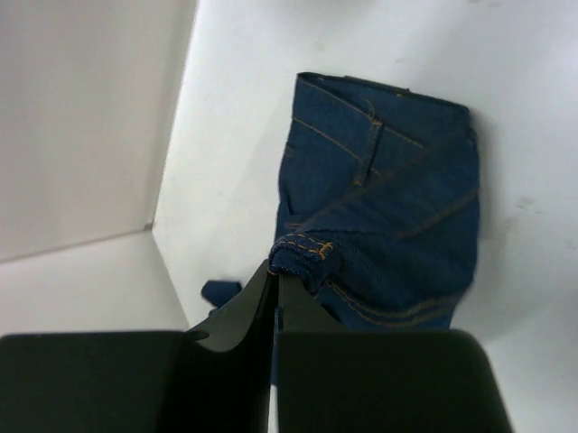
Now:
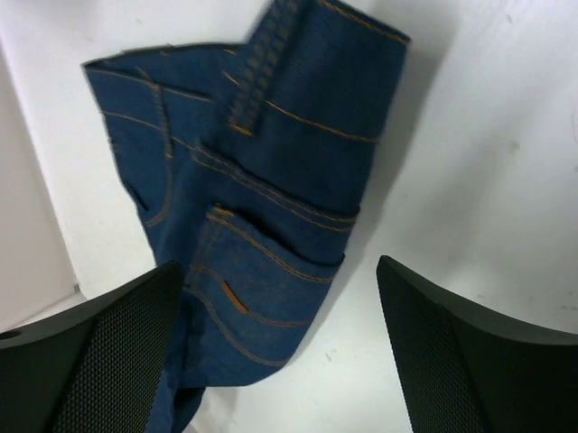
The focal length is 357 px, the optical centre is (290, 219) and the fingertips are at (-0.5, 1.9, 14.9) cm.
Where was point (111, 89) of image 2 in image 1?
[316, 105]
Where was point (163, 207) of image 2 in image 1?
[309, 219]
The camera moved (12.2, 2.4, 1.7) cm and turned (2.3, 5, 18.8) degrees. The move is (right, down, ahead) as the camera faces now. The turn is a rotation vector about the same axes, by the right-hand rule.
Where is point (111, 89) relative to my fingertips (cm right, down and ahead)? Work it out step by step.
In image 1: (316, 105)
Lens distortion: small
Corrected for the turn = (316, 105) rotated by (-2.3, -5, -18.8) degrees = (250, 123)
Disparity in x = 250 - 111 = 139 px
Pixels from centre = 250 - 290 = -40 px
Depth = (focal length · move right - pixels from centre · move ahead) / disparity = (357 · 12.2 - (-40) · 1.7) / 139 = (4355.4 - (-68)) / 139 = 4423.4 / 139 = 31.8 cm
Right of the camera ≈ -16.1 cm
Down from the camera ≈ -11.8 cm
Offset = (right, down, depth) - fingertips = (-16.1, -11.8, 31.8) - (-0.5, 1.9, 14.9) = (-15.6, -13.7, 16.9) cm
Between the fingers? no
